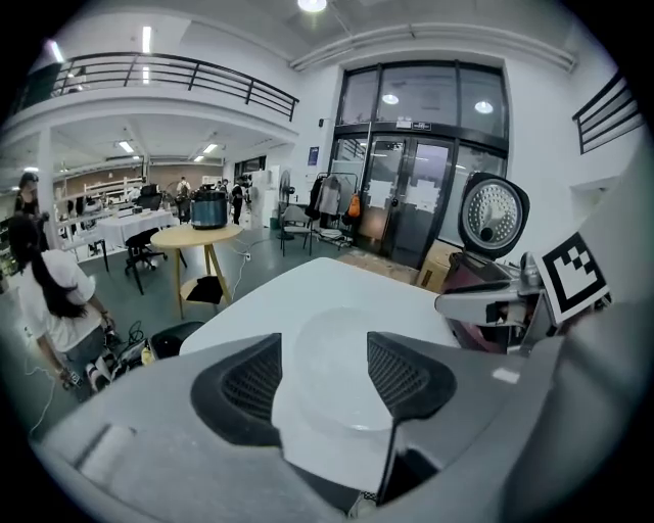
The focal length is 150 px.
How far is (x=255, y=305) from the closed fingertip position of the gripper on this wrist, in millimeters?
278

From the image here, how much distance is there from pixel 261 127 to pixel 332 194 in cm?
221.6

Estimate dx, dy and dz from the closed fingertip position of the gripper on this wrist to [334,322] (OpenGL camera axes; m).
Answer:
(0.013, -0.078, -0.199)

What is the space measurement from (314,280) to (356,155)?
3453 mm

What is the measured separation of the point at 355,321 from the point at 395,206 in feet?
9.68

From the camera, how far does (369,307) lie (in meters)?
0.39

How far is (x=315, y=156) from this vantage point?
124.91 inches

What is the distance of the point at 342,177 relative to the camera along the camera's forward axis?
298.0 centimetres

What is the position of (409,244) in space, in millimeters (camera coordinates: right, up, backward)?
(1620, 285, -2730)

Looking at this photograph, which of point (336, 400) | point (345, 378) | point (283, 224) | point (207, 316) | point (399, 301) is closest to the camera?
point (336, 400)

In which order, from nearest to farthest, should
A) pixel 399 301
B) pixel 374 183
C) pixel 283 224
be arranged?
pixel 399 301, pixel 283 224, pixel 374 183

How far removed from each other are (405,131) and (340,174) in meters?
1.51

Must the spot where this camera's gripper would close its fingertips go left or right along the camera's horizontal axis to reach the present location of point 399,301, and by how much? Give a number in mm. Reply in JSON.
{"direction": "right", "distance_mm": 217}

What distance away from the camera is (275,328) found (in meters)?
0.28

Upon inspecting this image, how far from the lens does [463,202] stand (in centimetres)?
37.6

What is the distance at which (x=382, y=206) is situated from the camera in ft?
9.43

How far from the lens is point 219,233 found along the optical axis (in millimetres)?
809

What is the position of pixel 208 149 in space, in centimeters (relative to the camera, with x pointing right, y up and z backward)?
(-345.7, 329.6, -337.1)

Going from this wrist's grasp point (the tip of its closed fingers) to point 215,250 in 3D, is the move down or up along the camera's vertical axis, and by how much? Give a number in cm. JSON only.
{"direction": "up", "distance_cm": 19.7}

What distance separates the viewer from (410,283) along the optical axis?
2.15m

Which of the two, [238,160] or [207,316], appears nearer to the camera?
[207,316]

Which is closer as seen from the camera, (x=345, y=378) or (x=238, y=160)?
(x=345, y=378)

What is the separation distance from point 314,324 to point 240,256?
2.24 m

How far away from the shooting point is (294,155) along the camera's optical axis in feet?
11.54

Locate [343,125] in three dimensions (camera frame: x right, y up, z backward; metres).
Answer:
(0.432, 3.019, -2.795)

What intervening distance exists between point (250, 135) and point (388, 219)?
397.3cm

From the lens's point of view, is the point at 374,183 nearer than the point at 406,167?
No
